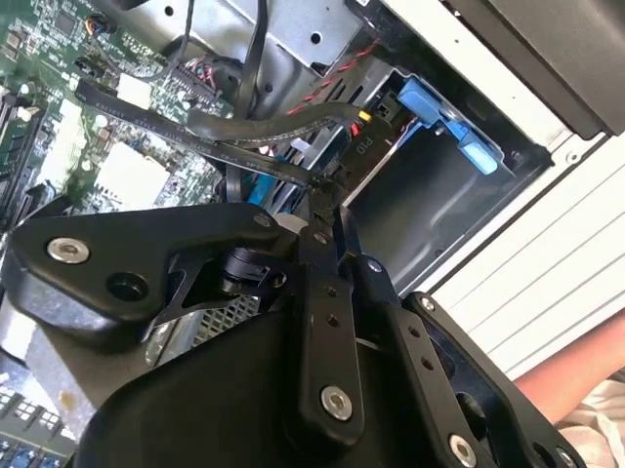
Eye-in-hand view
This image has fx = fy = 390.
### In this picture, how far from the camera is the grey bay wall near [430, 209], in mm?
207 millimeters.

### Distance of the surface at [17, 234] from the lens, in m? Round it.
0.07 meters.

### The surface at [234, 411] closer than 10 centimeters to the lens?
Yes.

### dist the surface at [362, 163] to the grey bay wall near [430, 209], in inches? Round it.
3 inches.

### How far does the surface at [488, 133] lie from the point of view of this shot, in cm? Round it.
15 centimeters.

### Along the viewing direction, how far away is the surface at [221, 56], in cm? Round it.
27 centimeters.

